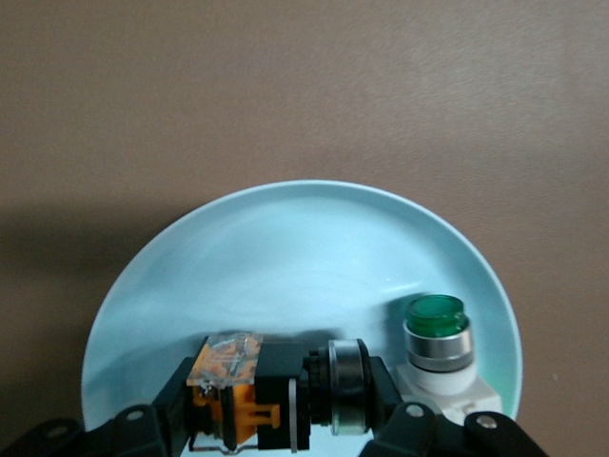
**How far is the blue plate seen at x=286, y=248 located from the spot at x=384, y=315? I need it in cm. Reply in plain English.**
The actual distance between the blue plate seen at x=286, y=248 and the spot at x=384, y=315 is close to 5.5 centimetres.

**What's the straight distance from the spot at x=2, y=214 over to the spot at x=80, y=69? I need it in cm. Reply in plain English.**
As the crow flies, the spot at x=2, y=214 to the spot at x=80, y=69 is 6.7 centimetres.

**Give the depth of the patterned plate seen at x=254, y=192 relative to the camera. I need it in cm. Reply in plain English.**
No patterned plate in view, so I can't say.

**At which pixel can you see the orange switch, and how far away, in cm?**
x=249, y=392, 12.9 centimetres

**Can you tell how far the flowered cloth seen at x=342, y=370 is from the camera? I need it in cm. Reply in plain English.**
This photo doesn't show any flowered cloth.

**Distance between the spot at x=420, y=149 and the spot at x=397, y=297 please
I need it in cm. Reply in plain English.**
In the real scene, the spot at x=420, y=149 and the spot at x=397, y=297 are separated by 6.6 centimetres, point to point.

